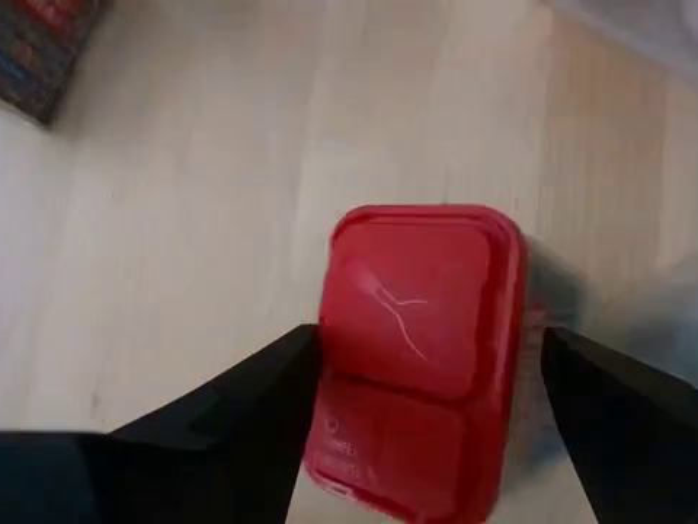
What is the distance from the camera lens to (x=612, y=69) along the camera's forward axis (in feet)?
0.613

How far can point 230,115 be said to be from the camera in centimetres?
19.8

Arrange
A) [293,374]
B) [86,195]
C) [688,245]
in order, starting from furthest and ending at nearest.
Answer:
[86,195] → [688,245] → [293,374]

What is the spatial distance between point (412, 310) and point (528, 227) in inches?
4.05

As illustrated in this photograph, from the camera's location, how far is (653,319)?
0.557 feet

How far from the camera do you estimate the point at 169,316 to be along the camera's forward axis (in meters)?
0.190

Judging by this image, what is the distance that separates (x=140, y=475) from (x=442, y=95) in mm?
181

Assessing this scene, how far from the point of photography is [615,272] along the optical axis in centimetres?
17.7

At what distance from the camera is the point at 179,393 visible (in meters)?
0.186

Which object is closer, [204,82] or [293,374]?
[293,374]

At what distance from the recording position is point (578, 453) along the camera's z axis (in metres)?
0.086

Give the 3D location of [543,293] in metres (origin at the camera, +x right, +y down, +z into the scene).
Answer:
(0.075, 0.012, 0.178)

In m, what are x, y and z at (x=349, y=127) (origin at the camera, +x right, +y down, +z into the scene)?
(0.001, -0.055, 0.193)

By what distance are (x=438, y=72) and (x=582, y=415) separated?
6.03 inches

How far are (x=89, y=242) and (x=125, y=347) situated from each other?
0.046 m

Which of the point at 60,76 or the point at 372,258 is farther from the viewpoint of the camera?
the point at 60,76

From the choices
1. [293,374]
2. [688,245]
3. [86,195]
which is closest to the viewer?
[293,374]

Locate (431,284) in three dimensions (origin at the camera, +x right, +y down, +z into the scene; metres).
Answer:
(0.017, 0.005, 0.099)

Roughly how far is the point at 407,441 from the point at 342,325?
0.093 ft

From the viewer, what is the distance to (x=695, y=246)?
174 mm

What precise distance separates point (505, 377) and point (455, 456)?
0.019 m

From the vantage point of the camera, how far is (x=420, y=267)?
0.100 m

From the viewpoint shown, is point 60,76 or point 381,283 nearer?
point 381,283
